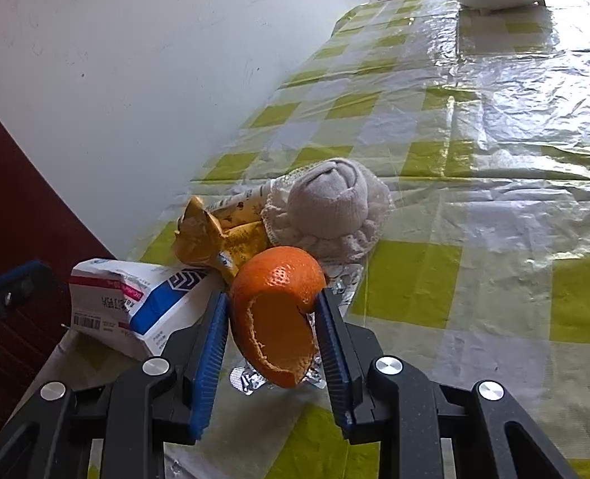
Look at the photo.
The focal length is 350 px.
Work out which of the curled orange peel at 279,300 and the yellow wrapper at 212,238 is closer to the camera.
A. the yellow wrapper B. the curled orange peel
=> B. the curled orange peel
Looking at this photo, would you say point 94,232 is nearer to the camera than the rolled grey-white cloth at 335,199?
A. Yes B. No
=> B. No
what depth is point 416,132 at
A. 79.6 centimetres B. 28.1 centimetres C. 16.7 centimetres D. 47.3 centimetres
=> B. 28.1 centimetres
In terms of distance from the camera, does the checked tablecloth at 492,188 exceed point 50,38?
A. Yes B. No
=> B. No
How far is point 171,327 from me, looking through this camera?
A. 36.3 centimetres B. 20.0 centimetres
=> B. 20.0 centimetres
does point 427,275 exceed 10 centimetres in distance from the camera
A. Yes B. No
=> A. Yes
